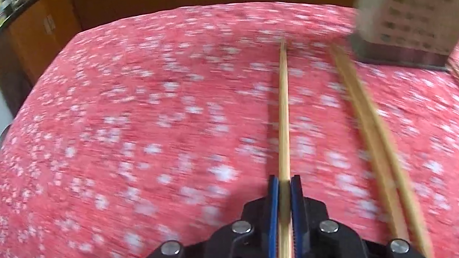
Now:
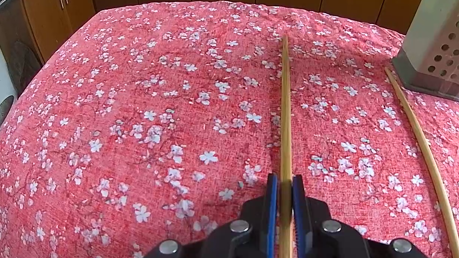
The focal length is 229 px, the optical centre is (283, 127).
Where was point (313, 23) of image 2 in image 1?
[264, 13]
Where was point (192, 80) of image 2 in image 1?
[146, 84]
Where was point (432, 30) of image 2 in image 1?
out of view
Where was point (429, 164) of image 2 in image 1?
[381, 138]
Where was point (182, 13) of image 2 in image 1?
[144, 24]
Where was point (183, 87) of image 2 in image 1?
[137, 91]
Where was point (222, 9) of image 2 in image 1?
[180, 15]
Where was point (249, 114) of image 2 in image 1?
[190, 107]
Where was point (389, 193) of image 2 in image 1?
[327, 170]
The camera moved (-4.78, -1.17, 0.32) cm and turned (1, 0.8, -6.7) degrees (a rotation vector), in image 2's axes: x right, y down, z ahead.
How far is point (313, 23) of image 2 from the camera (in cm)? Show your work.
Same point in image 1: (264, 13)
Lens distortion: too large to triangulate
Depth ≈ 26.7 cm
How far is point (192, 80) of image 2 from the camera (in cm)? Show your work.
Same point in image 1: (146, 84)
Lens distortion: too large to triangulate
Depth ≈ 17.6 cm
